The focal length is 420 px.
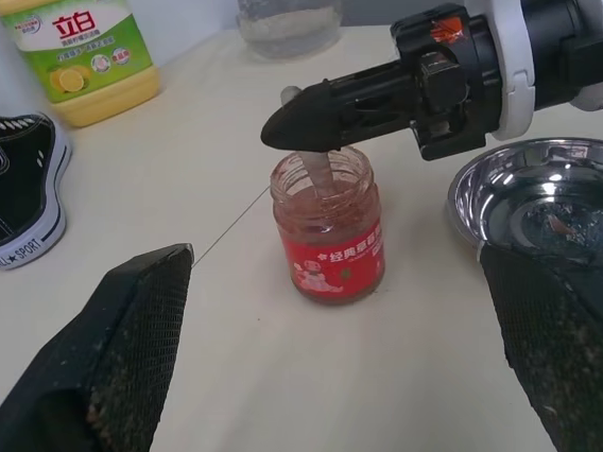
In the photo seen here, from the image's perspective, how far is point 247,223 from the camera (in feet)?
1.059

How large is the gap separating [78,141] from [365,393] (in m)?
0.481

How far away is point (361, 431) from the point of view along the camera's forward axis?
7.46 inches

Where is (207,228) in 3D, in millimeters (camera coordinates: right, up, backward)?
(-74, -2, -328)

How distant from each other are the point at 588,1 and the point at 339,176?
0.123 m

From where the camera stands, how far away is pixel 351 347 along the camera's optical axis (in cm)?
22.4

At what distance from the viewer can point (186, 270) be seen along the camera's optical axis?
0.098 metres

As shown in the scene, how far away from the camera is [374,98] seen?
179 mm

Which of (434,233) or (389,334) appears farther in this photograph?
(434,233)

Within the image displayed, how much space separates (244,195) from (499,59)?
235 mm

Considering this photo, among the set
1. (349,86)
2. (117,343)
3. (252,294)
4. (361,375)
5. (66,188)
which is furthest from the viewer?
(66,188)

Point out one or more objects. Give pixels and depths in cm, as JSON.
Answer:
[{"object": "steel dish", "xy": [557, 189], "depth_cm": 26.4}, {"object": "spoon", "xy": [319, 174], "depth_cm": 20.9}, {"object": "jam", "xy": [329, 232], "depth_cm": 20.6}]

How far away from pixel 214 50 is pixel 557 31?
0.640m

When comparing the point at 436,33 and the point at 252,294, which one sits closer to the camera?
the point at 436,33

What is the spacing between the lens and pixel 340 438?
0.189m

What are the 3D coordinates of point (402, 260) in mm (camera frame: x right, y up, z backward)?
(64, -22, -263)

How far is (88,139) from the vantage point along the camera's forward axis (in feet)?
1.690

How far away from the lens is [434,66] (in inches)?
6.12
